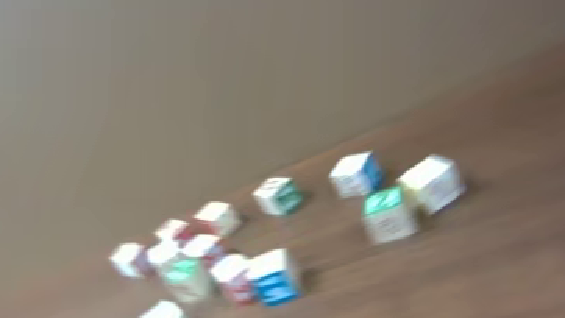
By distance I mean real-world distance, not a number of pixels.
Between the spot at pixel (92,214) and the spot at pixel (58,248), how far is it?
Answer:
approx. 10 centimetres
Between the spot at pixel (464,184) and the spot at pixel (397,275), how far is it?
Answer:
approx. 11 centimetres
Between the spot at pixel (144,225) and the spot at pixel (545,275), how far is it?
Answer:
approx. 52 centimetres
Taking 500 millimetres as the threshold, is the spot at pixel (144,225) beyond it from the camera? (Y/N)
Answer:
Y
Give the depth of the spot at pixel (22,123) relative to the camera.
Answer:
approx. 64 centimetres
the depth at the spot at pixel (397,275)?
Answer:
approx. 39 centimetres
